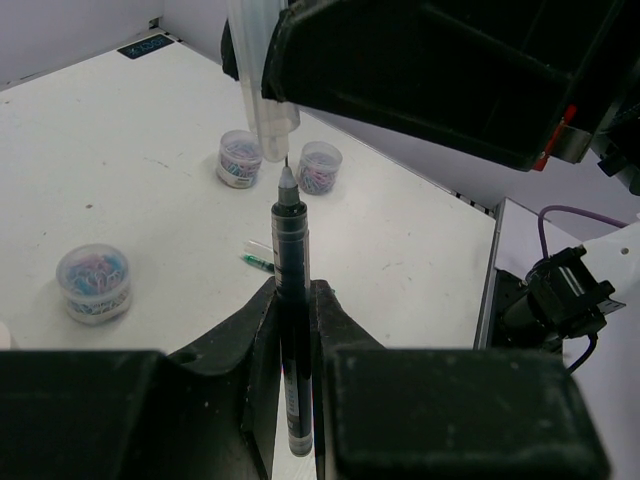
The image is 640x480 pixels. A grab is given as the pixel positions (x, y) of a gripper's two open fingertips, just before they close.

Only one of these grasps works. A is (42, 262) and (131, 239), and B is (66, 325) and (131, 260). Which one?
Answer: B

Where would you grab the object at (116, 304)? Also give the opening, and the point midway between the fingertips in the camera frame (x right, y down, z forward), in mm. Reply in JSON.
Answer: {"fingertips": [[48, 297], [141, 278]], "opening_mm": 79, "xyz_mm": [-204, 42, 370]}

